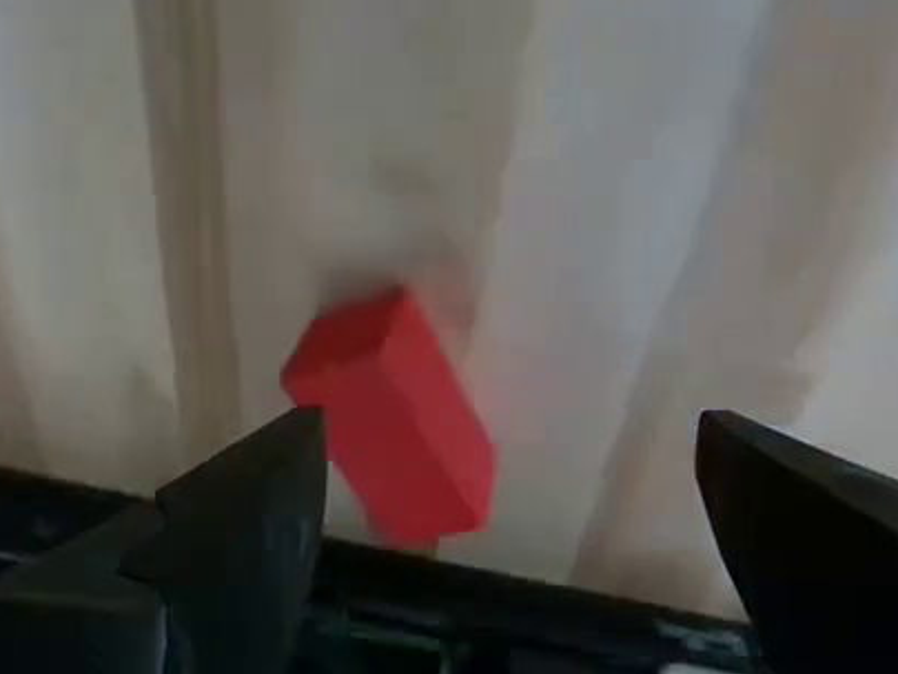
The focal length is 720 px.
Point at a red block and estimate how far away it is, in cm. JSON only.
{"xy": [366, 369], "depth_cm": 16.6}
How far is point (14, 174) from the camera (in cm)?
18.8
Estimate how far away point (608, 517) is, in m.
0.22
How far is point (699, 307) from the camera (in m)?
0.18
